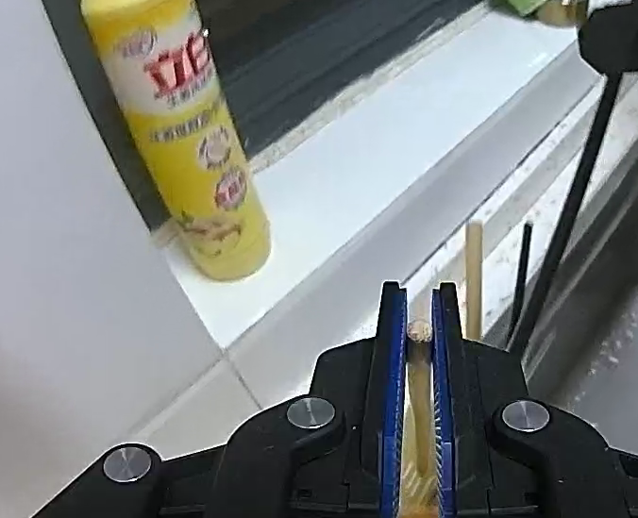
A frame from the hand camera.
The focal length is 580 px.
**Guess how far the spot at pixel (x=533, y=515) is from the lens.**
around 69 mm

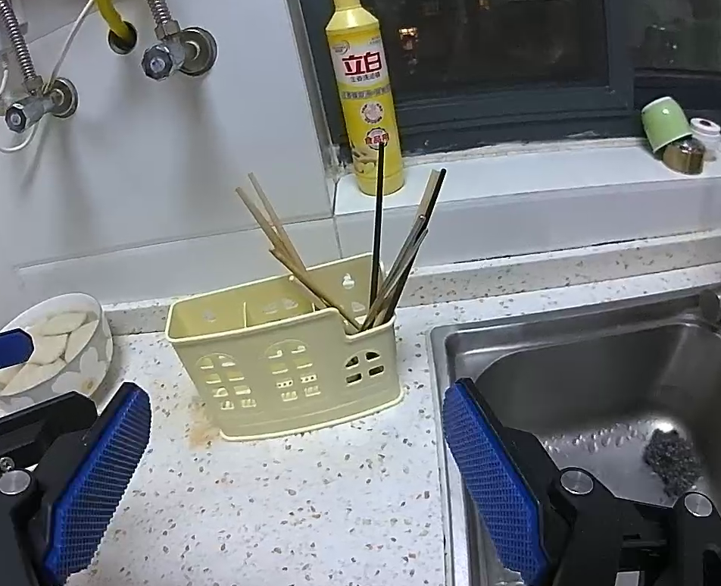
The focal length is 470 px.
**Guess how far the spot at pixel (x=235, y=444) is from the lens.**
around 446 mm

